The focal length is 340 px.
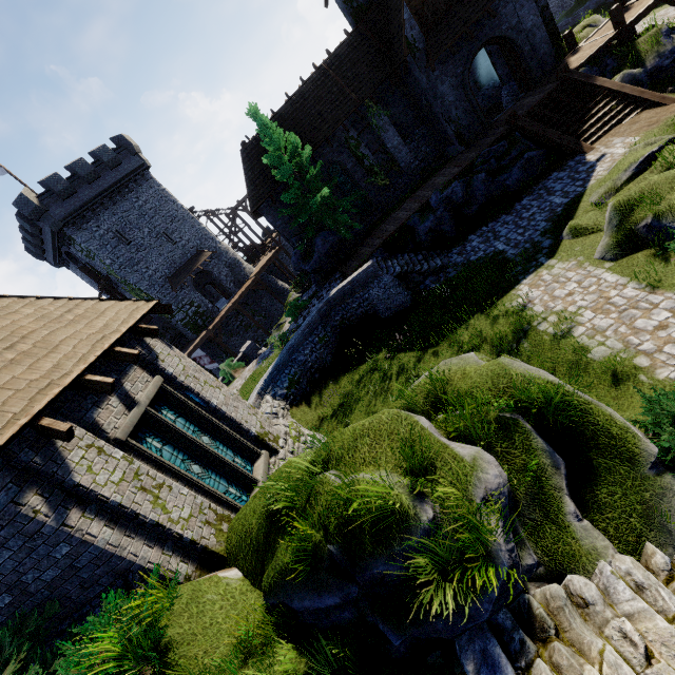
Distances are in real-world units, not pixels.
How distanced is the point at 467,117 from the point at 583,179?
8870 mm

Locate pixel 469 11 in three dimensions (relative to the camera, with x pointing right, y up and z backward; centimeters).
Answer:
(665, 1641, -1697)

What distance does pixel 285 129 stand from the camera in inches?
858

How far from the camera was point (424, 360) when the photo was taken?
501 inches

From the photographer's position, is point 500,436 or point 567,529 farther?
point 500,436

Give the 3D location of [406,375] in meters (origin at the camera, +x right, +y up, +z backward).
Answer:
(2.62, -1.46, -12.80)

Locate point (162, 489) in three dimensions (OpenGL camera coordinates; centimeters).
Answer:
(-340, -297, -657)

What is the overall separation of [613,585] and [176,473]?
758cm

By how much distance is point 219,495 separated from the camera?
773 centimetres

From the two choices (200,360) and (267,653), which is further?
(200,360)

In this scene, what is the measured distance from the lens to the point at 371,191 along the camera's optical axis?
23.2 meters

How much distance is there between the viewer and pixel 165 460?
23.6ft

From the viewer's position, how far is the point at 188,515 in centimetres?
664

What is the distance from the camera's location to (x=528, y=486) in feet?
17.0

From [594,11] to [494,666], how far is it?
51642mm

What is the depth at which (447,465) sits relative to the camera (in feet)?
16.1

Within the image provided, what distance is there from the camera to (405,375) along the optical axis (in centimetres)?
1284

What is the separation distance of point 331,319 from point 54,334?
11252mm

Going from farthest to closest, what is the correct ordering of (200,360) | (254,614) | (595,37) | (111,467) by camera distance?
(200,360) > (595,37) > (111,467) > (254,614)

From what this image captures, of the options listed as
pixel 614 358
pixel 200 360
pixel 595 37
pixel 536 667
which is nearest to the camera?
pixel 536 667

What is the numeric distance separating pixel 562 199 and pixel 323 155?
14473 millimetres

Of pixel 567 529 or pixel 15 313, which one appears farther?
pixel 15 313

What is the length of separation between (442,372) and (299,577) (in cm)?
466
